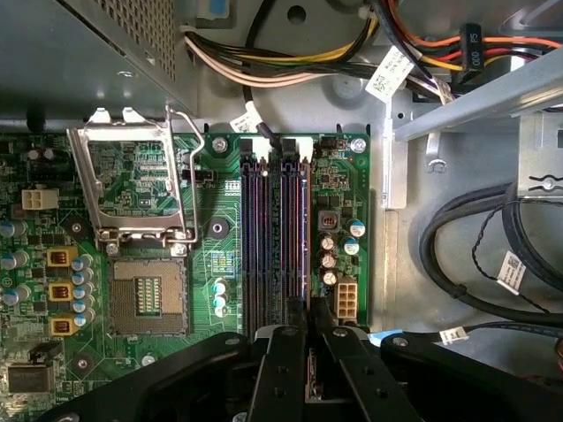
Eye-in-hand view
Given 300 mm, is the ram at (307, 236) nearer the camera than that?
yes
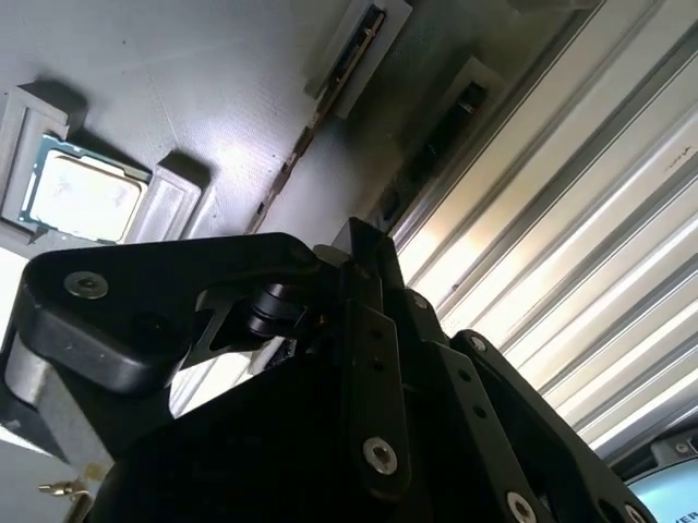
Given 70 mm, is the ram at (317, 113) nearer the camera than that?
no
